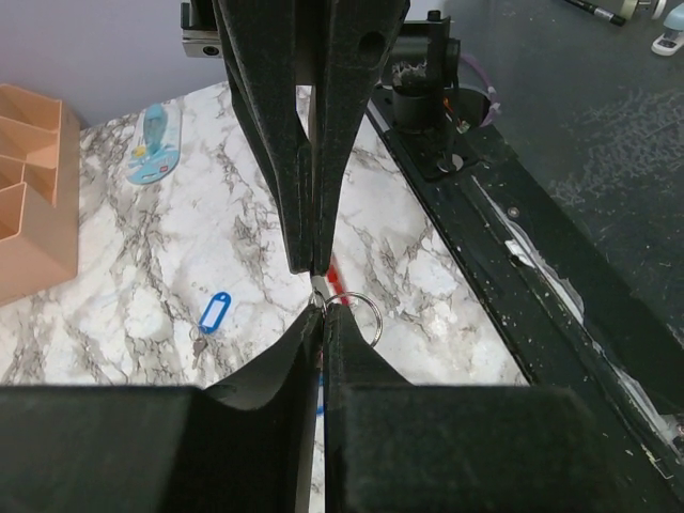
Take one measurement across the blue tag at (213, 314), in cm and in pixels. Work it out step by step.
Actual span ≈ 4.7 cm
Edge pixels: (205, 332), (225, 292)
Span in pixels = sqrt((225 - 205)^2 + (332 - 292)^2) = 45 px
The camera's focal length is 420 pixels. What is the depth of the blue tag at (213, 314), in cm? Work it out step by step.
Distance from the camera = focal length * actual span / span in pixels = 420 * 4.7 / 45 = 43.9 cm
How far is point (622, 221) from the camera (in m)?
0.429
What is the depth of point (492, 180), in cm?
48.1
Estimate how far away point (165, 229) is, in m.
0.522
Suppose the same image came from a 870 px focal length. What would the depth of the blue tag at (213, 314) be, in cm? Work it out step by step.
Distance from the camera = focal length * actual span / span in pixels = 870 * 4.7 / 45 = 90.9 cm
